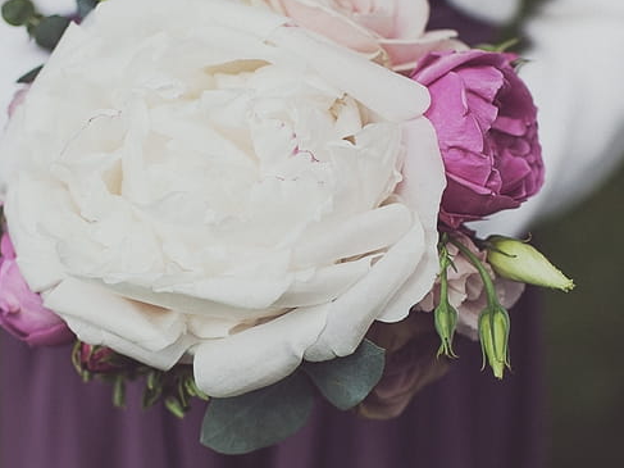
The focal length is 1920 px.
(1) Please report the distance between the lens and the magenta rose seen at column 482, row 132. Use a full sentence.
Solution: The magenta rose seen at column 482, row 132 sits 66.6 centimeters from the camera.
(2) Camera distance of the green flower bud seen at column 524, row 263? Use a full sentence.
Solution: Looking through the camera, the green flower bud seen at column 524, row 263 is about 66.6 centimeters away.
(3) i need the depth for the spot at pixel column 267, row 68
Use a full sentence.
Solution: Measured from the camera, the spot at pixel column 267, row 68 is 66.7 centimeters away.
(4) Give me the range from the camera to the bouquet seen at column 260, row 182. Use a full sentence.
Solution: The distance from the camera to the bouquet seen at column 260, row 182 is 64.0 centimeters.
(5) What's the camera depth reading for the spot at pixel column 247, row 192? Use a full sentence.
Solution: From where the picture was taken, the spot at pixel column 247, row 192 is about 64.1 centimeters away.
(6) From the camera's point of view, is the eucalyptus leaf seen at column 258, row 416 more than 120 centimeters away?
Solution: No
(7) The spot at pixel column 337, row 112: more than 91 centimeters from the lens or not?
Solution: No
